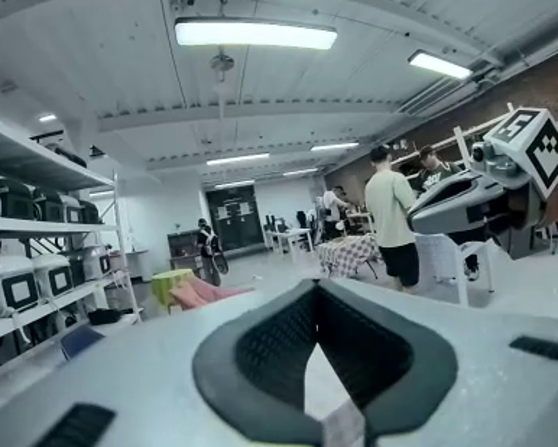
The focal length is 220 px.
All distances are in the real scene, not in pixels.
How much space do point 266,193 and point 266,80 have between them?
10.795 ft

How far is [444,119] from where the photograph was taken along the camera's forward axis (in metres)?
3.208

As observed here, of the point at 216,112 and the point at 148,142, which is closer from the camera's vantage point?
the point at 216,112

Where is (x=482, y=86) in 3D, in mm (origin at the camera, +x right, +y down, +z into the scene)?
(3354, -2118, 2191)

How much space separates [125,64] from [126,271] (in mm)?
1989

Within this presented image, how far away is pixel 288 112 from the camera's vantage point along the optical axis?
2.936 metres

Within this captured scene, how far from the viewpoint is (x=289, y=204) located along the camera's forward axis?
5.552 m

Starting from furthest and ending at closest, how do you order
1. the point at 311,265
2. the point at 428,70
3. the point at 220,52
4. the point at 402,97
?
the point at 311,265 → the point at 402,97 → the point at 428,70 → the point at 220,52

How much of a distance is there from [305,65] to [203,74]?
1205 mm

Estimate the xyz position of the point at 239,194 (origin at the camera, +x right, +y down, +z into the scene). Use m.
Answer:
(-0.992, -0.696, 5.405)

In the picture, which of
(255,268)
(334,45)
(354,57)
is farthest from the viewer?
(255,268)

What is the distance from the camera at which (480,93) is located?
93.63 inches

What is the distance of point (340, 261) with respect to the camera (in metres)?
2.991

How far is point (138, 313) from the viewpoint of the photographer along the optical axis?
6.661 ft

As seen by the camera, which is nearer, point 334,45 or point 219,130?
point 334,45

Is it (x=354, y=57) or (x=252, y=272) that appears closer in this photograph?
(x=354, y=57)

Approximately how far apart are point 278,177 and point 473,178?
17.762 feet

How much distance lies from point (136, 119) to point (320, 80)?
2.546m

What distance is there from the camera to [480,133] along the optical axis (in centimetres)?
250.8

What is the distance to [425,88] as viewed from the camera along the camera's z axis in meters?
2.806

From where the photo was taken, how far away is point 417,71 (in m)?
2.324

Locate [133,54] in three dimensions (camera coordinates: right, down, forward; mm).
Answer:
(-1428, -1457, 1480)

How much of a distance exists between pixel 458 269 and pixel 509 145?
1.888 meters
